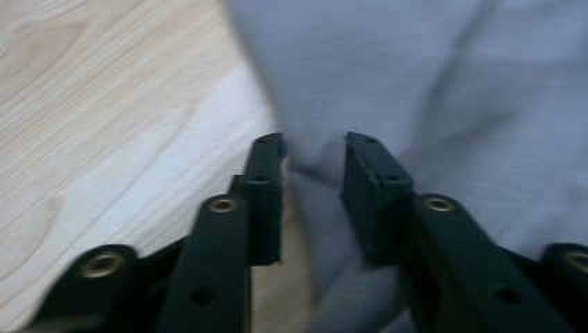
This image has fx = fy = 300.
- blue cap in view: no
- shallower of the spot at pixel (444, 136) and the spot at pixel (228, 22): spot at pixel (444, 136)
